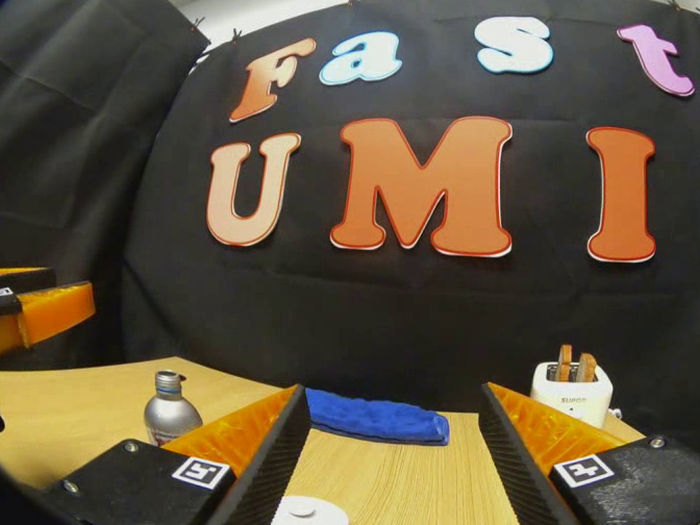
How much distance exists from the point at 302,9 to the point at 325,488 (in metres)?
1.864

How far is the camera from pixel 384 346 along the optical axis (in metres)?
0.704

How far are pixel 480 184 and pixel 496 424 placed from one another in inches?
24.04

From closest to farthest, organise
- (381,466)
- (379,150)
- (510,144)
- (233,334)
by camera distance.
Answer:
(381,466), (510,144), (379,150), (233,334)

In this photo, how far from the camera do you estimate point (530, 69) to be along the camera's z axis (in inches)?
23.05

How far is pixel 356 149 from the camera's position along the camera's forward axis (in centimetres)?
76.6

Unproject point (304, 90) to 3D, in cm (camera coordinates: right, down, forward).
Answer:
(-15.8, -60.1, 90.1)

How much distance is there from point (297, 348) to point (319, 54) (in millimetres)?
1035

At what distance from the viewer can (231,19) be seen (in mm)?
1346

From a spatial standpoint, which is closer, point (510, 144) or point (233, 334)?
point (510, 144)

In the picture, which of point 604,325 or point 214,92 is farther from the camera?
point 214,92

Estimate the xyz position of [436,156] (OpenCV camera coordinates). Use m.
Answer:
(0.186, -0.261, 0.673)

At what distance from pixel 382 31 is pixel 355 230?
77.6cm

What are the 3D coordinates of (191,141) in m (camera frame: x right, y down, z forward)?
(-0.625, -0.509, 1.093)

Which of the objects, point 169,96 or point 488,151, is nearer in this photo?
point 488,151

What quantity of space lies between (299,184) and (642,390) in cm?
99.4

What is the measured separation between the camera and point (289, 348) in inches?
31.32

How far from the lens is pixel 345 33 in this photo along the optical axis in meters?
0.897

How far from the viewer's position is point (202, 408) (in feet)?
2.013

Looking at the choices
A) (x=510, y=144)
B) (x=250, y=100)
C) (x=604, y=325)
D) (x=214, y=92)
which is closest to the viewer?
(x=604, y=325)

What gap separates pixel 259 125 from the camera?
0.947 meters

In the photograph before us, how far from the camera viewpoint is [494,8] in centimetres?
65.3

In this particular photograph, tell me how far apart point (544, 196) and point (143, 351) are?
4.517 ft
